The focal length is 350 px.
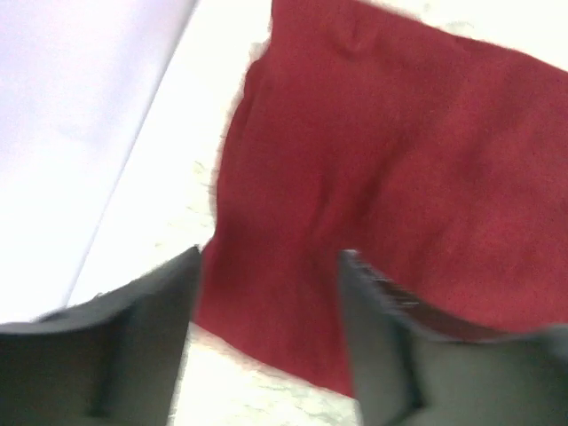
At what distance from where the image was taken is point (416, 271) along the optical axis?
0.677 ft

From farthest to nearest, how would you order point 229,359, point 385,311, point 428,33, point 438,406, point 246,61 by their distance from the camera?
point 229,359
point 246,61
point 428,33
point 385,311
point 438,406

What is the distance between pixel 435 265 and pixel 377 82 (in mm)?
111

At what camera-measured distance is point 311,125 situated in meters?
0.202

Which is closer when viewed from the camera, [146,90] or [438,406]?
[438,406]

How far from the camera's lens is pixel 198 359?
9.48 inches

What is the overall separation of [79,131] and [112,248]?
0.085 m

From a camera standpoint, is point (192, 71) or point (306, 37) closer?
point (306, 37)

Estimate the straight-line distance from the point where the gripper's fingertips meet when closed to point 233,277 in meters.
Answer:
0.073

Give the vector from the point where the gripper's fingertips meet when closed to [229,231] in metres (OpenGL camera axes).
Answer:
(-0.027, 0.008, -0.063)

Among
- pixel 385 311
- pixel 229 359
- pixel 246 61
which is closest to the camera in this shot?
pixel 385 311

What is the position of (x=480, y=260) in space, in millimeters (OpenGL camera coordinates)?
(115, -26, -200)

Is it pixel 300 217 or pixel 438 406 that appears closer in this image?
pixel 438 406

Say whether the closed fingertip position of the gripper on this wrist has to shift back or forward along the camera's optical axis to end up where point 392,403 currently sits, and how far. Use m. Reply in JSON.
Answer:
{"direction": "back", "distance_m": 0.063}

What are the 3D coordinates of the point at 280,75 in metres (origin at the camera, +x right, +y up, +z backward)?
(-0.002, 0.081, -0.200)

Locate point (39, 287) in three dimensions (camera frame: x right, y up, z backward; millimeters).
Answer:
(-161, -48, -228)

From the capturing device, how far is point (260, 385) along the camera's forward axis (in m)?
0.240

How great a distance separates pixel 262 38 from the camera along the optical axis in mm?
209

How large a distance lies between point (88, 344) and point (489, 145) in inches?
8.16

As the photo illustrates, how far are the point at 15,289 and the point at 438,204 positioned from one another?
0.849 ft

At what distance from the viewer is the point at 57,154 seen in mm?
188

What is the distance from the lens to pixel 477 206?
0.197m

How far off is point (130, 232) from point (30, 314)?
8.6cm

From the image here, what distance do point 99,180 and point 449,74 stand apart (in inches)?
8.81

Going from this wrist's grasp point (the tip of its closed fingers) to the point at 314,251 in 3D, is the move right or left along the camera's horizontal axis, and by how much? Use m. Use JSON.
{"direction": "right", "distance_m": 0.025}

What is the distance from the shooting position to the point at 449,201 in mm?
197

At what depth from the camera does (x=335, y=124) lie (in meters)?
0.200
